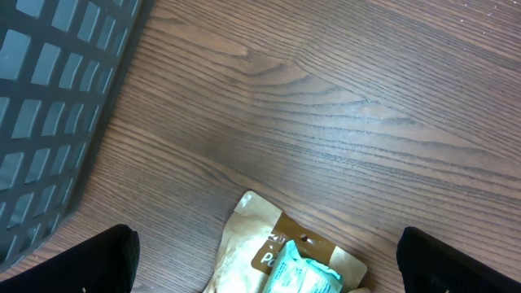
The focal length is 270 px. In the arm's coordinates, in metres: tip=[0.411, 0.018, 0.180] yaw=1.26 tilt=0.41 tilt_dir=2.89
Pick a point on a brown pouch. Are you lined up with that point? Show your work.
Brown pouch: pixel (261, 228)
Where the gripper would land: (266, 171)
Offset right in the picture ≈ -0.003 m
Offset up in the picture ≈ -0.055 m
Picture right, in the arm's axes = (cos(yaw), sin(yaw)) = (cos(1.26), sin(1.26)) = (0.306, 0.952)
Picture up, in the arm's axes = (-sin(yaw), cos(yaw)) = (-0.952, 0.306)
Move = offset right × picture right + offset up × picture up = -0.003 × (0.306, 0.952) + (-0.055) × (-0.952, 0.306) = (0.051, -0.020) m
Target = tip + move = (0.411, 0.018) + (0.051, -0.020) = (0.462, -0.002) m
Distance to move = √(0.051² + (-0.020)²) = 0.055 m
Lined up (within 0.02 m)? 0.055 ≥ 0.02, so no
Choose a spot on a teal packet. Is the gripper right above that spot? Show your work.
Teal packet: pixel (301, 276)
Where the gripper would land: (266, 171)
Offset right in the picture ≈ 0.034 m
Offset up in the picture ≈ -0.094 m
Picture right, in the arm's axes = (cos(yaw), sin(yaw)) = (cos(1.26), sin(1.26)) = (0.306, 0.952)
Picture up, in the arm's axes = (-sin(yaw), cos(yaw)) = (-0.952, 0.306)
Move = offset right × picture right + offset up × picture up = 0.034 × (0.306, 0.952) + (-0.094) × (-0.952, 0.306) = (0.100, 0.004) m
Target = tip + move = (0.411, 0.018) + (0.100, 0.004) = (0.511, 0.022) m
Distance to move = √(0.100² + 0.004²) = 0.100 m
Lined up (within 0.02 m)? 0.100 ≥ 0.02, so no
